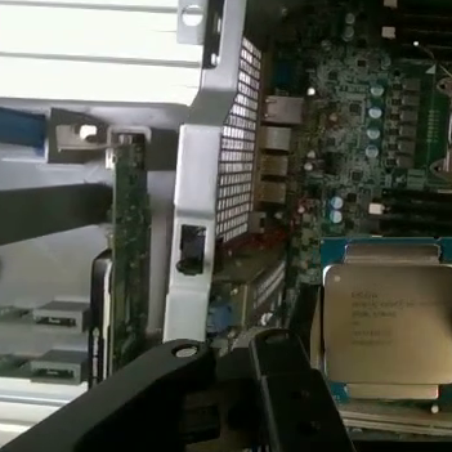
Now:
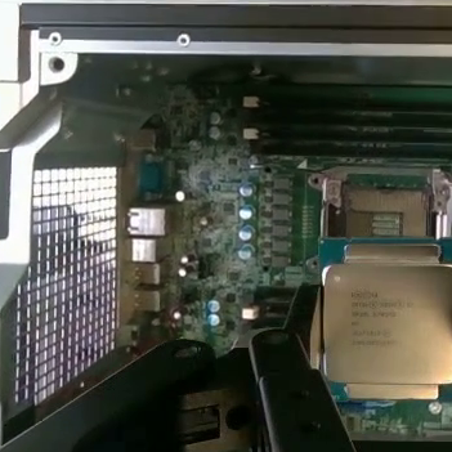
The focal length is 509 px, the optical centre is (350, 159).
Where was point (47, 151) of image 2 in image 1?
out of view
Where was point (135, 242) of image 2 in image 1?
[271, 129]
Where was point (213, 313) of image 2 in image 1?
[335, 210]
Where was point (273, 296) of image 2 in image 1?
[393, 198]
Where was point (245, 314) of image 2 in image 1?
[372, 209]
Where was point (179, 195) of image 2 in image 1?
[311, 90]
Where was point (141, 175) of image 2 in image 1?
[272, 70]
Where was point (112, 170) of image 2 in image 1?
[259, 53]
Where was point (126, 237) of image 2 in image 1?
[263, 123]
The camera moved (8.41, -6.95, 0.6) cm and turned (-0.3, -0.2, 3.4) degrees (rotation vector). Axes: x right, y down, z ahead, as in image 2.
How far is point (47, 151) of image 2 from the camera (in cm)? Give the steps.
In image 1: out of view, so can't triangulate
Depth by eye ≈ 21.5 cm
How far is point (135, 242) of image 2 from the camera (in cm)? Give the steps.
In image 1: (271, 129)
Lens distortion: small
Corrected for the turn = (271, 129) rotated by (0.3, 0.2, -3.4) degrees = (271, 131)
Parallax in x = 271 - 135 = 136 px
Pixels from centre = 271 - 350 = -79 px
Depth = (focal length * move right - pixels from centre * move ahead) / parallax = (509 * 8.41 - (-79) * 0.6) / 136 = (4280.69 - (-47.4)) / 136 = 4328.09 / 136 = 31.8 cm
